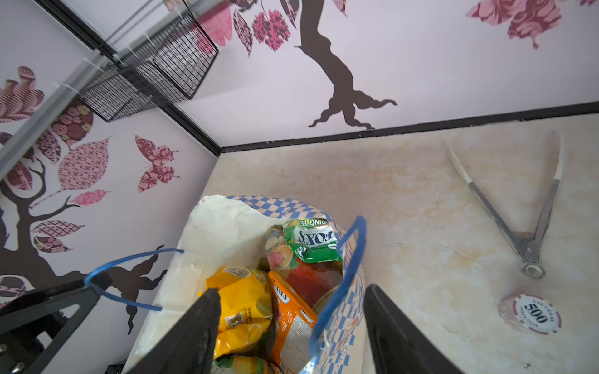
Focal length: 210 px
Q: Hey, the place where the yellow packet near (x=242, y=285) is: how would the orange packet near (x=296, y=318) have to move to get there, in the camera's left/right, up/down and forward/back? Use m.
A: 0.08 meters left, 0.04 meters up, 0.01 meters forward.
Q: which way sideways does the green packet near (x=310, y=239) need to go in the picture to line up with the gripper?
A: Left.
Q: Is the gripper's fingertip position short of the green packet near (x=310, y=239) after moving 0.43 meters forward?
A: No.
Q: In the image, going from the orange packet near (x=296, y=318) to the green packet near (x=310, y=239), is the direction up or down?
A: Up.
